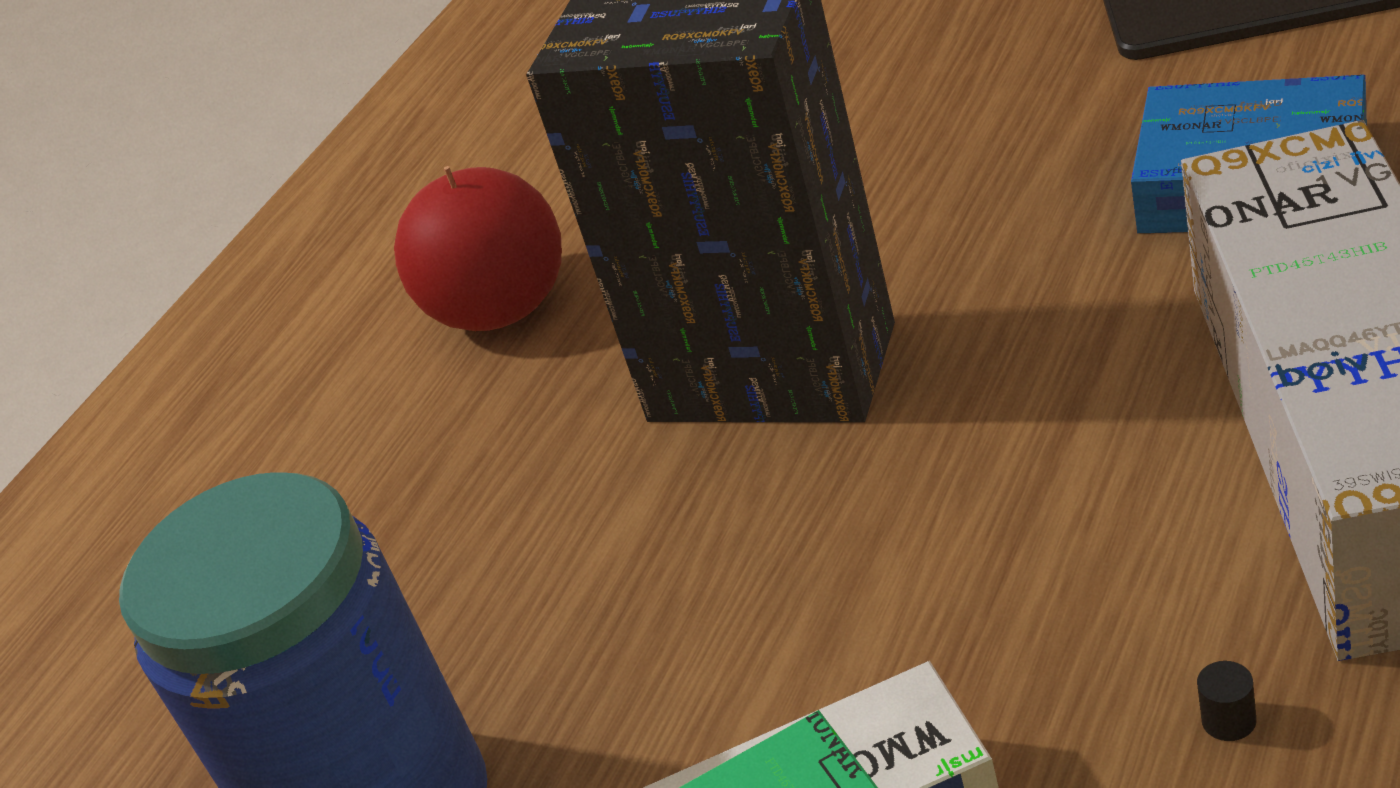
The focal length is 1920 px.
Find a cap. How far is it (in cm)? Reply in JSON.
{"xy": [1227, 700], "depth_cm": 59.2}
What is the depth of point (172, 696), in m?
0.573
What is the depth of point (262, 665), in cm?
56.4
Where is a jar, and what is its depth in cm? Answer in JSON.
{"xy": [291, 645], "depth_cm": 56.3}
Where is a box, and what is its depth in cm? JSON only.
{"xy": [1314, 352], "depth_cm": 63.1}
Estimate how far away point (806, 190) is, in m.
0.688
